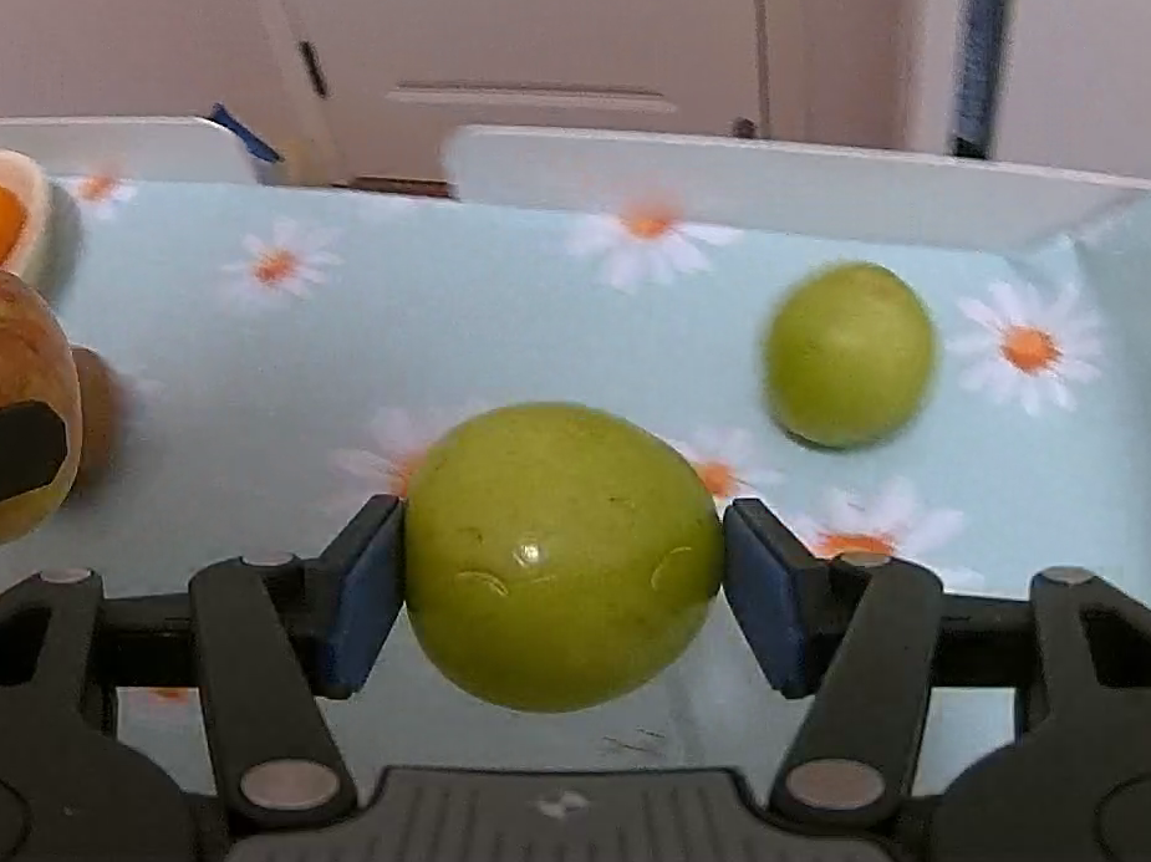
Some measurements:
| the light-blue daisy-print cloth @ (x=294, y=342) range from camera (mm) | 346 |
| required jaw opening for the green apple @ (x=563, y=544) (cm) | 4.6 |
